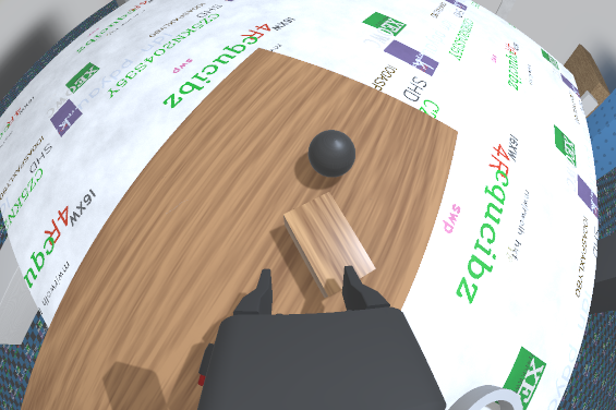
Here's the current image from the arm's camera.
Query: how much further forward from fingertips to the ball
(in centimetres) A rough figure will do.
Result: 7 centimeters
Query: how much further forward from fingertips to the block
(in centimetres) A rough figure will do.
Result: 3 centimeters
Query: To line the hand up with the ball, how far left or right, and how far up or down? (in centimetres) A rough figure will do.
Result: 2 centimeters to the right; 8 centimeters up
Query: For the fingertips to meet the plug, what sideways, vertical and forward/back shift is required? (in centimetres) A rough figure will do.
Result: 8 centimeters to the left; 7 centimeters down; 2 centimeters back
